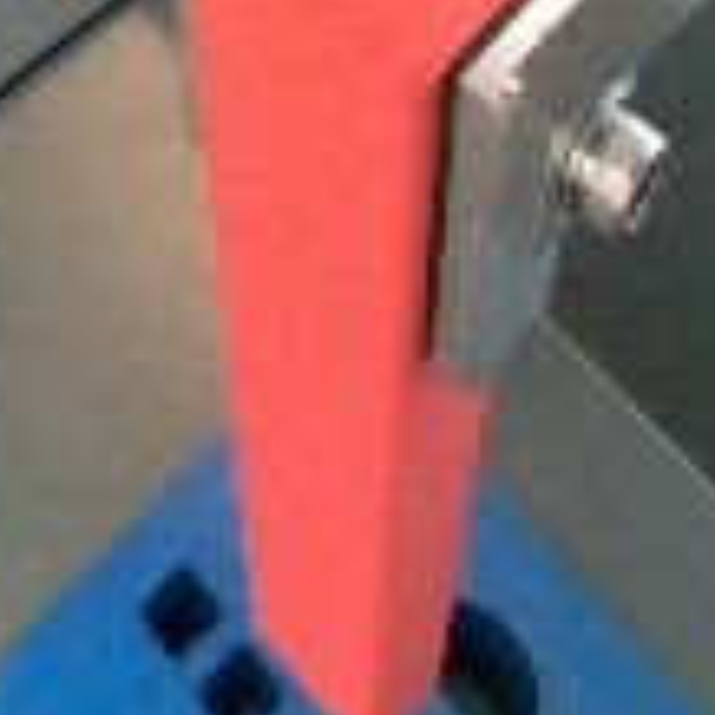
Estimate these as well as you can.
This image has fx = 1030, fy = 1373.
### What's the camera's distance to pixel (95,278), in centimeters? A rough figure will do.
It's 49 centimeters away.

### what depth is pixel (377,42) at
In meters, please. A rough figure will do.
About 0.11 meters.

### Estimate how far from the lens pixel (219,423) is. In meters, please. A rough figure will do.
Pixel (219,423) sits about 0.46 meters away.

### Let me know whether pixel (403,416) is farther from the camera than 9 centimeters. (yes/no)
yes

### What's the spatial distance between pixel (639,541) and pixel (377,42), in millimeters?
About 357 millimeters.

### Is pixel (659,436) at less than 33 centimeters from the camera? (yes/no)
no

